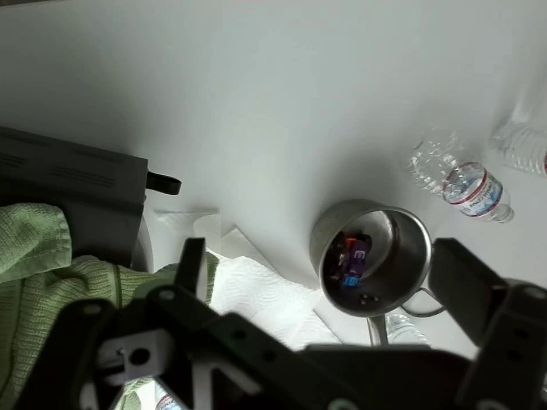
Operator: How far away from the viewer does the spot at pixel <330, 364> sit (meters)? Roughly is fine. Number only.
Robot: 0.09
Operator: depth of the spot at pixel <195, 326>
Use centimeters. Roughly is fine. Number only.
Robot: 9
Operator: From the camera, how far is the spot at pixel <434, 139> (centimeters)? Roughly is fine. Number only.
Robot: 61
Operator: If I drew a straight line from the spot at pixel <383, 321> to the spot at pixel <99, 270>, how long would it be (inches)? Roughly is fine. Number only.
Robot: 16
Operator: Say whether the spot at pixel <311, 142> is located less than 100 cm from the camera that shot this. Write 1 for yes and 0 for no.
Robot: 1
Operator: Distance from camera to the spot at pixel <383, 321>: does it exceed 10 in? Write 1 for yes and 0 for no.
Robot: 1
